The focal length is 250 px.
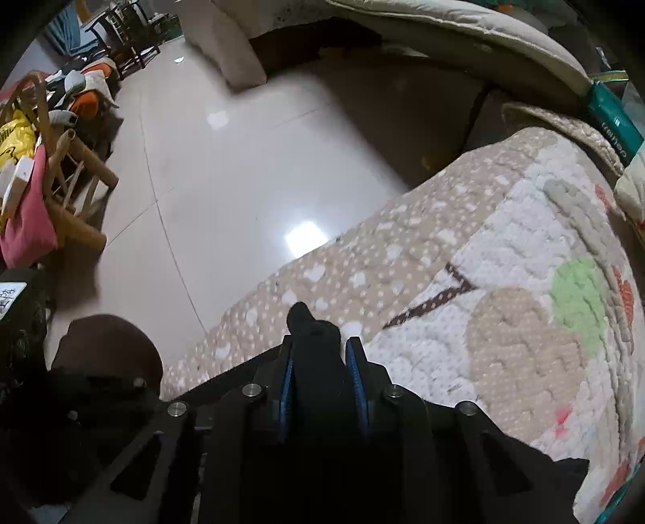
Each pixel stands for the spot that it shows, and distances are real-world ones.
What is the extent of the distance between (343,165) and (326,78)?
0.45 metres

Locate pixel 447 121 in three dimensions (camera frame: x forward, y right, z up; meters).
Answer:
(0.595, 0.408, 0.495)

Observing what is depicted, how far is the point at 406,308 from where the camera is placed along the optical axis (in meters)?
0.14

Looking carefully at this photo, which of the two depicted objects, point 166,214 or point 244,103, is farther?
point 244,103

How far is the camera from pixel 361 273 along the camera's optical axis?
16.5 centimetres

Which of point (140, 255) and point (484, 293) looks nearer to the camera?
point (484, 293)

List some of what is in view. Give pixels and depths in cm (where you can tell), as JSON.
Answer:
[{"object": "glossy tiled floor", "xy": [226, 169], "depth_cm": 59.1}, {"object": "pants", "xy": [311, 327]}, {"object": "brown round seat", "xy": [105, 347]}, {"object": "quilt", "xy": [504, 306], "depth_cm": 12.4}]

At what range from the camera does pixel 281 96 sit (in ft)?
2.18

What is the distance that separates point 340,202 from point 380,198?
3.73 inches

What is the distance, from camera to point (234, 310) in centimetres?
19.1

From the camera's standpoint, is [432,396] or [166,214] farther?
[166,214]

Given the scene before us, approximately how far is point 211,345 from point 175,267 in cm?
43.4

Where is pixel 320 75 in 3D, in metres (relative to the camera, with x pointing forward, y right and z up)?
(0.686, 0.005, 0.737)

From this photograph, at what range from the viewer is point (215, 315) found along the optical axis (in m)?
0.49

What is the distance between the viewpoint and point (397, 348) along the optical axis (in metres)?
0.13

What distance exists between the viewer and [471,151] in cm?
22.6

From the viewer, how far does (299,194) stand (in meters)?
0.56

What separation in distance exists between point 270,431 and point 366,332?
0.301 feet
